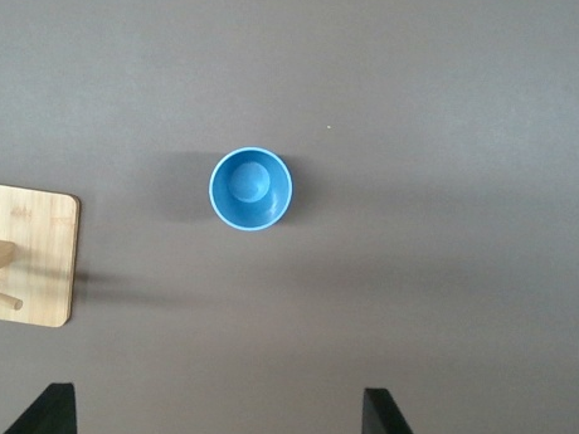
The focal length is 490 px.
What's the depth of the surface at (249, 288) in this frame in meters? Answer in a sentence.
The surface at (249, 288) lies at roughly 0.583 meters from the camera.
Estimate the distance that separates the surface at (325, 282) and the surface at (242, 145). I need it in meters. Answer in a sentence.
Measured in 3D, the distance from the surface at (325, 282) to the surface at (242, 145) is 0.191 meters.
What's the camera's distance to the surface at (242, 145) in meters? Answer in a sentence.
In this image, the depth of the surface at (242, 145) is roughly 0.560 meters.
